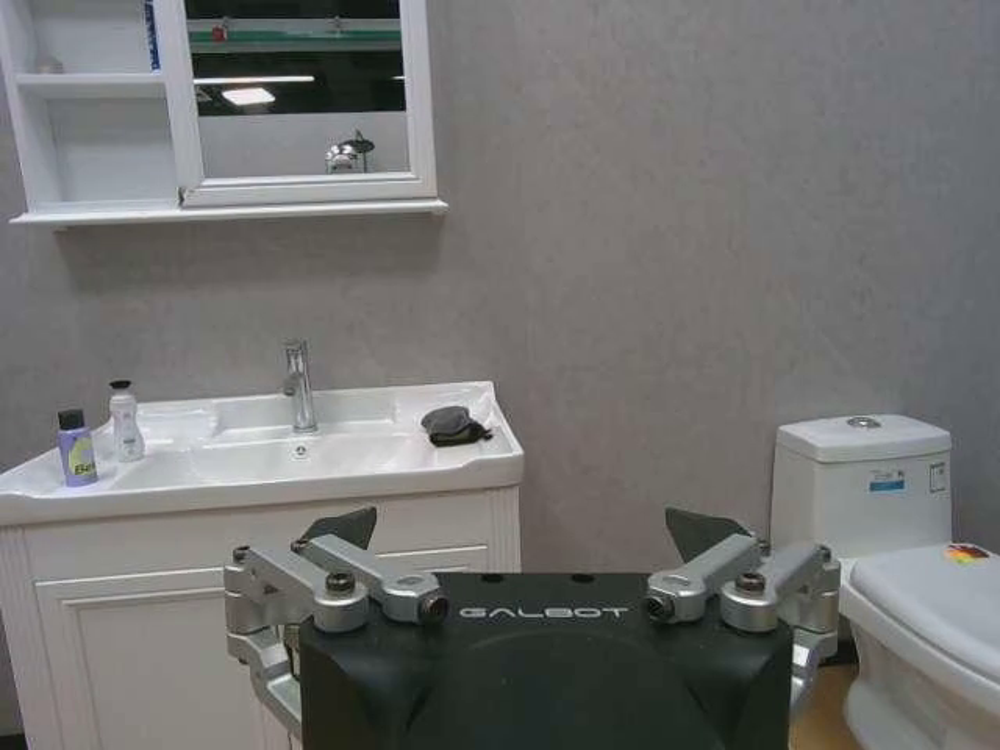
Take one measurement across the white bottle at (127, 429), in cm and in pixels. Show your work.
True span ≈ 14.8 cm
Edge pixels: (121, 379), (131, 460)
Span in pixels = √((131 − 121)² + (460 − 379)²) = 82 px
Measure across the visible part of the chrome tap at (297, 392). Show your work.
True span ≈ 19.4 cm
Edge pixels: (291, 339), (302, 431)
Span in pixels = √((302 − 291)² + (431 − 339)²) = 93 px
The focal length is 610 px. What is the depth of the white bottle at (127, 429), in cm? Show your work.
Depth = focal length × true span ÷ span in pixels = 610 × 14.8 ÷ 82 = 110.1 cm
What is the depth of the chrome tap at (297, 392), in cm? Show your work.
Depth = focal length × true span ÷ span in pixels = 610 × 19.4 ÷ 93 = 127.2 cm
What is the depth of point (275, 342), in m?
1.311
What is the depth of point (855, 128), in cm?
136.4
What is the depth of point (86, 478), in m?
0.988
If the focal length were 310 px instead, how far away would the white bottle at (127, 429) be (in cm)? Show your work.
Depth = focal length × true span ÷ span in pixels = 310 × 14.8 ÷ 82 = 56.0 cm
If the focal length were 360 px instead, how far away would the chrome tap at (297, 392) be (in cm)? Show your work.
Depth = focal length × true span ÷ span in pixels = 360 × 19.4 ÷ 93 = 75.1 cm
